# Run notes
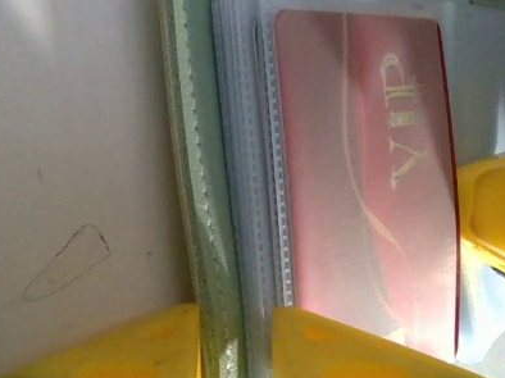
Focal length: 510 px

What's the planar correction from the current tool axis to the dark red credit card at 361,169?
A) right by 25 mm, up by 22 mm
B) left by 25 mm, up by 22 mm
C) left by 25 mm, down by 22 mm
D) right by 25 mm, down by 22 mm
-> A
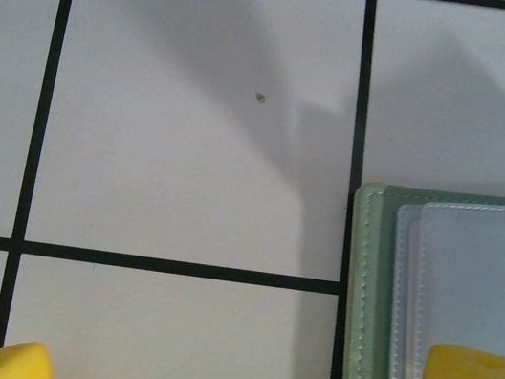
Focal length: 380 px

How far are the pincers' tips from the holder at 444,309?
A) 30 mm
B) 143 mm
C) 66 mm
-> C
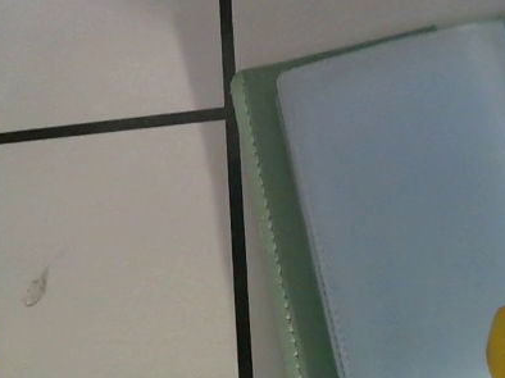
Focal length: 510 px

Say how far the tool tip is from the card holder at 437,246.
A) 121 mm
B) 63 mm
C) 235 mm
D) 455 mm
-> B
